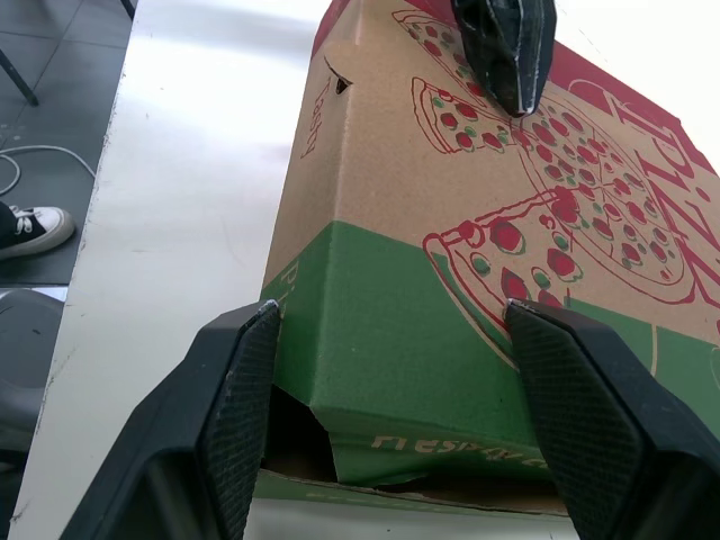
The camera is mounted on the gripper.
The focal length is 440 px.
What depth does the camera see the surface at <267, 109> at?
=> It's 27.9 cm away.
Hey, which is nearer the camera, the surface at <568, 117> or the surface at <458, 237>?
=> The nearer one is the surface at <458, 237>.
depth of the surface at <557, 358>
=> 8.3 cm from the camera.
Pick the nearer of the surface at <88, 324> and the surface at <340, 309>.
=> The surface at <340, 309>, by the look of it.
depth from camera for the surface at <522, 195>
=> The surface at <522, 195> sits about 13.8 cm away.
